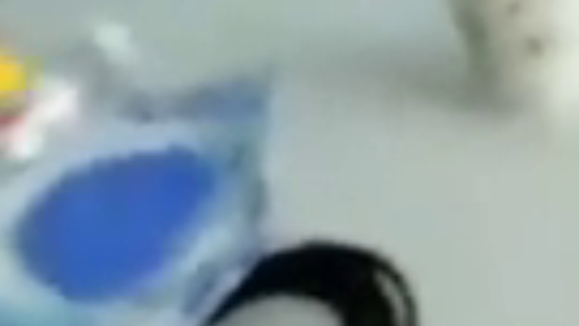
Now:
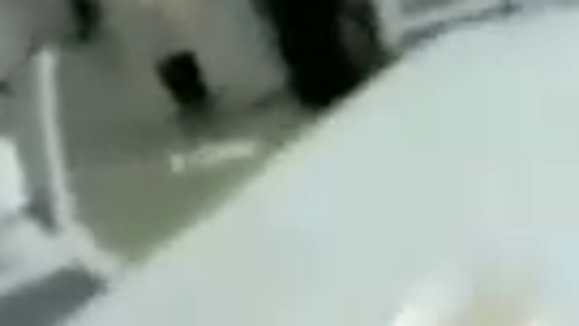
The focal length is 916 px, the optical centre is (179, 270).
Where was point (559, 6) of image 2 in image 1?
out of view
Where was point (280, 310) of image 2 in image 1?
out of view
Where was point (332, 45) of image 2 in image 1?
out of view
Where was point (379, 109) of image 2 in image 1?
out of view
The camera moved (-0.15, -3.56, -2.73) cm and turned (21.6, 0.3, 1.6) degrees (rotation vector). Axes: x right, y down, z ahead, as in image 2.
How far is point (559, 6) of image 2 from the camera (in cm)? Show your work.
Same point in image 1: out of view, so can't triangulate
Estimated depth ≈ 106.2 cm
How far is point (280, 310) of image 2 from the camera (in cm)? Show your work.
Same point in image 1: out of view, so can't triangulate
Estimated depth ≈ 67.3 cm
